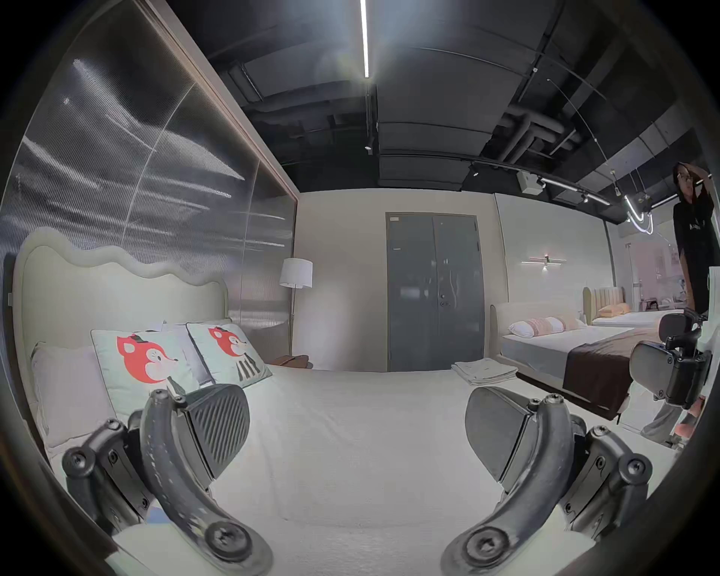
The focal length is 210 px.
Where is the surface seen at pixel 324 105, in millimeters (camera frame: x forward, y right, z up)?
(2148, -483, 2440)

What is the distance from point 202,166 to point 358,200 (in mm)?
2309

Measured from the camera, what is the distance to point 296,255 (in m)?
3.058

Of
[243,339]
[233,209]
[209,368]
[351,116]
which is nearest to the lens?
[209,368]

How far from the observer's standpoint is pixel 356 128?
276.2 centimetres

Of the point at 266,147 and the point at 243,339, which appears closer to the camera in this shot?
the point at 243,339

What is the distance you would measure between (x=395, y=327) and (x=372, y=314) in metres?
0.369

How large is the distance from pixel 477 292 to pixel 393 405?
8.494ft

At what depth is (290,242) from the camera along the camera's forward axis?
9.724 feet

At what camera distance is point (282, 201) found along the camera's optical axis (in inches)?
105.42

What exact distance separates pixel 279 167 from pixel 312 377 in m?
2.490

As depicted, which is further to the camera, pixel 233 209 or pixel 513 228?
pixel 513 228

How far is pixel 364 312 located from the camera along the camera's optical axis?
289.8 centimetres

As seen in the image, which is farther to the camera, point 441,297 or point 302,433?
point 441,297

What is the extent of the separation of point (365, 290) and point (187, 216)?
7.501ft

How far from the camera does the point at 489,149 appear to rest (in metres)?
2.842

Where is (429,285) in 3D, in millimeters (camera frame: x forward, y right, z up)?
(2883, 958, 34)

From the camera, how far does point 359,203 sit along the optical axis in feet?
10.117

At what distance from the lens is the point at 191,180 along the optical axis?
1060 millimetres

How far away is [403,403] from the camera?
815mm

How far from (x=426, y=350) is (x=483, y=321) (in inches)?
37.49

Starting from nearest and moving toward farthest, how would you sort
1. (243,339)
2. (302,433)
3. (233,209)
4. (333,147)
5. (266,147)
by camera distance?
(302,433), (243,339), (233,209), (266,147), (333,147)

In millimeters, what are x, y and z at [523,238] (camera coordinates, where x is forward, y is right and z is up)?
(2806, 2692, 817)
